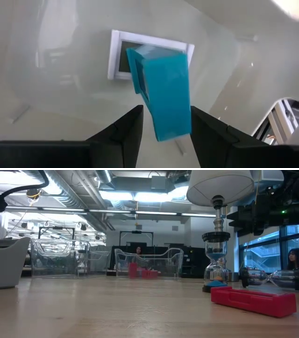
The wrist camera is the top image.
The teal block @ <164, 96> appears at a camera distance of seventy millimetres.
From the lens, pixel <164, 90> is about sixty-nine millimetres away.
The depth of pixel <154, 146> is one hundred sixty-seven millimetres.
The estimated depth of pixel <16, 132> from the camera is one hundred twenty-two millimetres.
The nearer to the camera, of pixel <229, 97> and pixel <165, 61>, is pixel <165, 61>.
The camera is separated from pixel <190, 74> by one hundred forty-four millimetres.
The estimated depth of pixel <36, 121> from the camera is one hundred twenty-three millimetres.
